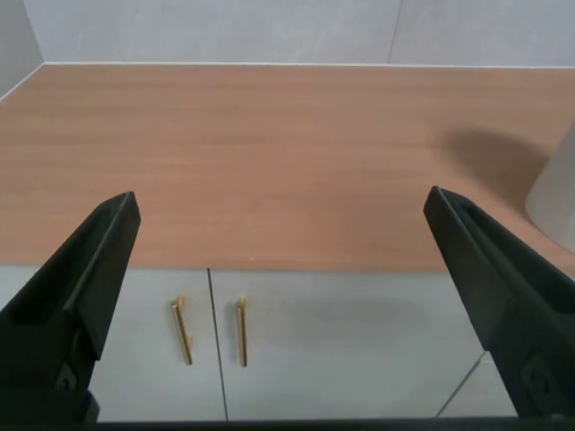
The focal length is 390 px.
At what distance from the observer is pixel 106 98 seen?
0.722 m

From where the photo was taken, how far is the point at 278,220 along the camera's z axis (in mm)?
488

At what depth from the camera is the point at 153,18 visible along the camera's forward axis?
0.814 metres

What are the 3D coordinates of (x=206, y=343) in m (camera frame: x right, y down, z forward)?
(-0.122, 0.192, 0.574)

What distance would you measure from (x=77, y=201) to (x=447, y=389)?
69.6cm

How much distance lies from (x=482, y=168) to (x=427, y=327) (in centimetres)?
25.6

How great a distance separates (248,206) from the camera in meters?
0.504

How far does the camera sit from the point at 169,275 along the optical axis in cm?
44.9

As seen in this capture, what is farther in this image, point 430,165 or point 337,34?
point 337,34

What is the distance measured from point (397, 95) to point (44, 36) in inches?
30.56

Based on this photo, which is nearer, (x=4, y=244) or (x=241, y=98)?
(x=4, y=244)

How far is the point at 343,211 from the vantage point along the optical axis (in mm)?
512

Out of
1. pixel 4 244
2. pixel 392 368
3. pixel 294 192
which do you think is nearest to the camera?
pixel 4 244

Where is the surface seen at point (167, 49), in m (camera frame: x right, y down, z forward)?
(-0.272, -0.375, 0.859)

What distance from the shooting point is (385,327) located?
55.9 cm

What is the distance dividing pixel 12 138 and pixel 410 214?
2.032ft

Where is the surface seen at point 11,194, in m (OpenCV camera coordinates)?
(-0.369, -0.028, 0.488)

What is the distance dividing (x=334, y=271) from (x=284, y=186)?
15.4 centimetres

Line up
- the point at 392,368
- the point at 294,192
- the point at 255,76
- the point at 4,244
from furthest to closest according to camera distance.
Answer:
the point at 255,76
the point at 392,368
the point at 294,192
the point at 4,244

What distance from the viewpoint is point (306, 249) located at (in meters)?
0.453

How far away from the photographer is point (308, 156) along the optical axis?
61.0 centimetres

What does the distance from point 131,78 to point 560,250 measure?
0.806 meters

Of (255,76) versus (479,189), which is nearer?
(479,189)
